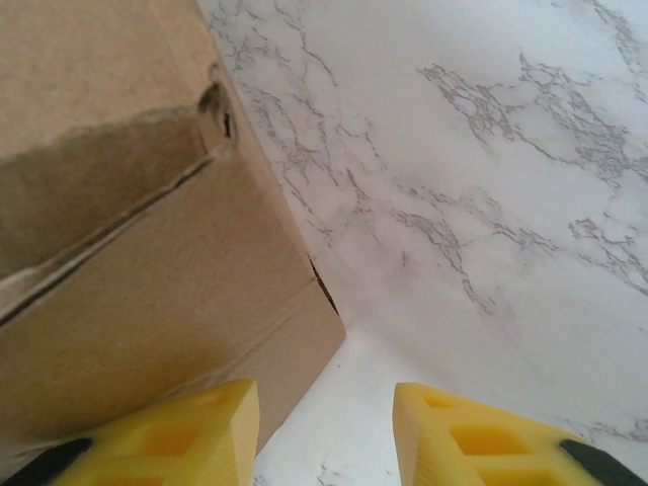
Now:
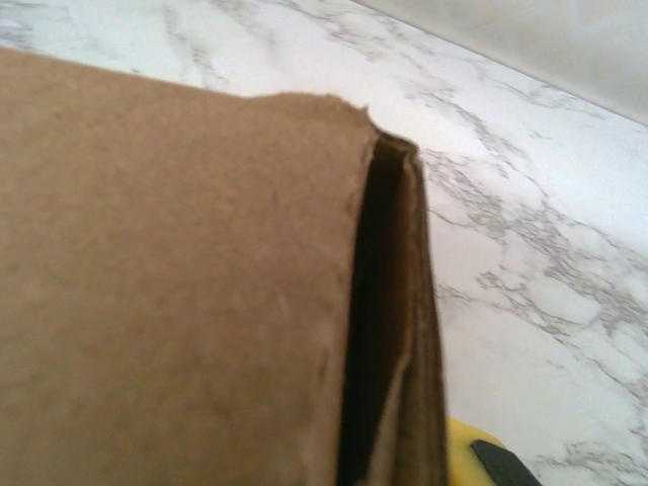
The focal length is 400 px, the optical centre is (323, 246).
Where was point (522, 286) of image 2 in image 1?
[629, 239]
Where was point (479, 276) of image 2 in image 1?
[573, 223]
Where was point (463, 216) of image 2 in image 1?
[570, 150]
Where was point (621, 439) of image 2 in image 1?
out of view
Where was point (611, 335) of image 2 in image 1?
out of view
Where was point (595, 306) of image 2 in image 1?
out of view
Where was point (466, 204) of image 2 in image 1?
[577, 135]
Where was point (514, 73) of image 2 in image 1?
out of view
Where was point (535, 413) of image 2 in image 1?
[605, 380]
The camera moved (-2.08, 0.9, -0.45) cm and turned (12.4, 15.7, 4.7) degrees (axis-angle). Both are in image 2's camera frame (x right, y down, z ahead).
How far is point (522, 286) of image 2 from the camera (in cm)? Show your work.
Same point in image 1: (629, 239)
Lens distortion: small
With the camera's turn undone = (629, 239) rotated by (-12.4, -15.7, -4.7) degrees = (487, 304)
Shift in x = 487 - 522 = -35 px
Pixels from centre = 487 - 323 = 164 px
Depth = (focal length × move right - pixels from centre × move ahead) / shift = (400 × (-2.08) - 164 × (-0.45)) / (-35) = (-832 - (-73.8)) / (-35) = -758.2 / (-35) = 21.7 cm
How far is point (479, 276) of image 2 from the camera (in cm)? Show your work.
Same point in image 1: (573, 223)
Lens distortion: small
With the camera's turn undone = (573, 223) rotated by (-12.4, -15.7, -4.7) degrees = (442, 294)
Shift in x = 442 - 479 = -37 px
Pixels from centre = 442 - 323 = 119 px
Depth = (focal length × move right - pixels from centre × move ahead) / shift = (400 × (-2.08) - 119 × (-0.45)) / (-37) = (-832 - (-53.55)) / (-37) = -778.45 / (-37) = 21.0 cm
